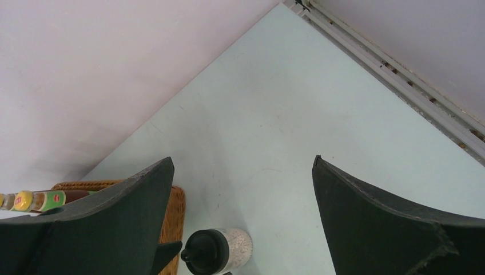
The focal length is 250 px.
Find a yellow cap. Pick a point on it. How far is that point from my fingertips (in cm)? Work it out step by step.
Where the fingertips would meet: pixel (241, 165), depth ~ 14.9 cm
Yellow cap: pixel (24, 197), depth ~ 41.8 cm
Forward = object depth - fingertip depth = 41.8 - 14.9 = 26.9 cm
Right of the fingertips ~ -37.6 cm
Down from the fingertips ~ 8.6 cm
Distance = sqrt(forward**2 + right**2 + down**2) = sqrt(26.9**2 + (-37.6)**2 + 8.6**2) = 47.0 cm
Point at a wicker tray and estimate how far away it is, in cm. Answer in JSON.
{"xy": [172, 228], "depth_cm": 45.8}
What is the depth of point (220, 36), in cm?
57.2
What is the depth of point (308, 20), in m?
0.546
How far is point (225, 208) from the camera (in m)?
0.469
